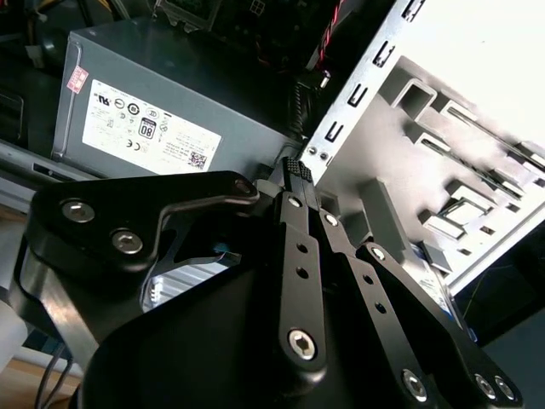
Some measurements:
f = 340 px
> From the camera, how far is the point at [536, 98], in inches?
Around 13.1 inches
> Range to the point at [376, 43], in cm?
Around 15.6 centimetres
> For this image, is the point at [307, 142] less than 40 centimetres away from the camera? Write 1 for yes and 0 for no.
1
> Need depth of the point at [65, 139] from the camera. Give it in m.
Around 0.207 metres
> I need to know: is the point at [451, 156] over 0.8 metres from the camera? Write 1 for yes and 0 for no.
0
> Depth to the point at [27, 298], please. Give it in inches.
Around 3.1 inches
